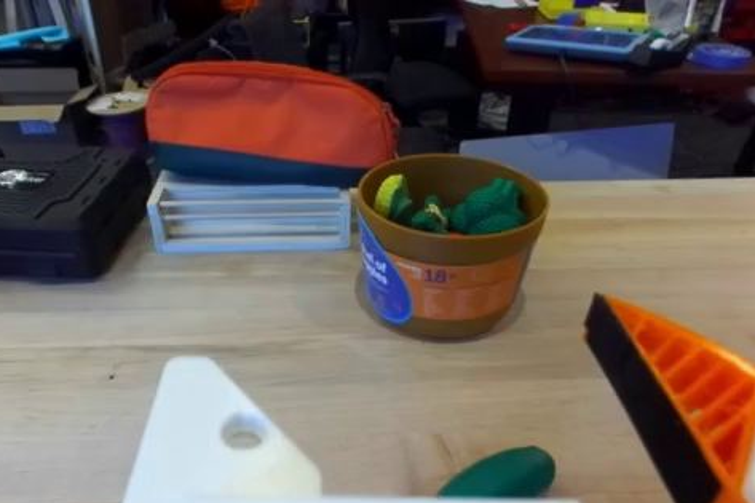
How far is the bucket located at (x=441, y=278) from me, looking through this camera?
The camera is 40.4cm from the bucket located at (x=441, y=278).
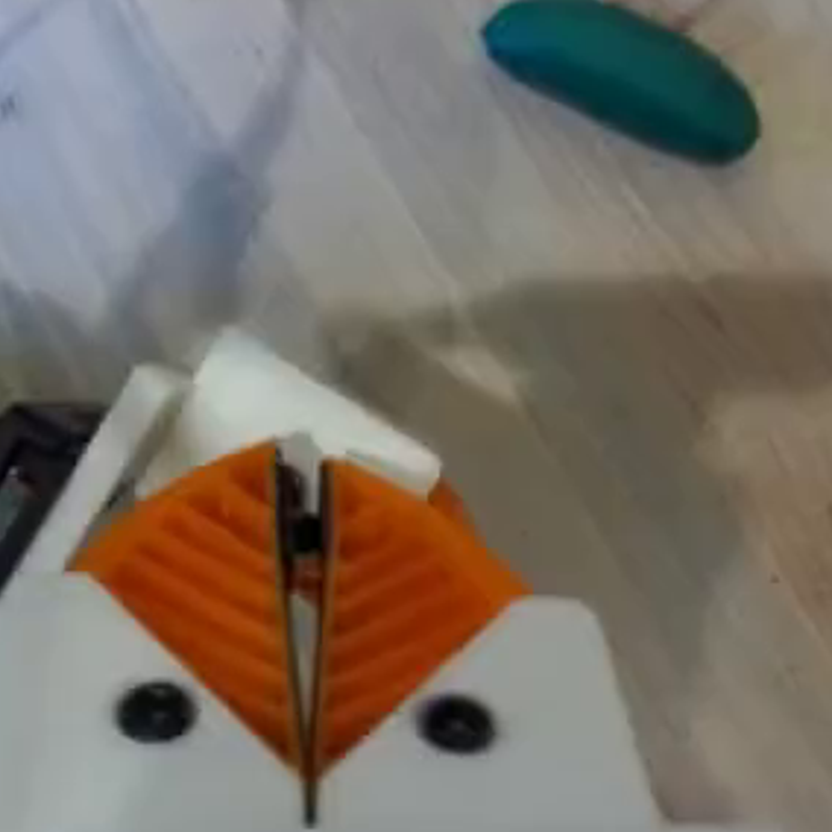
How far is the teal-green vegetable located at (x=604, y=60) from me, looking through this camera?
The camera is 32.6cm from the teal-green vegetable located at (x=604, y=60).
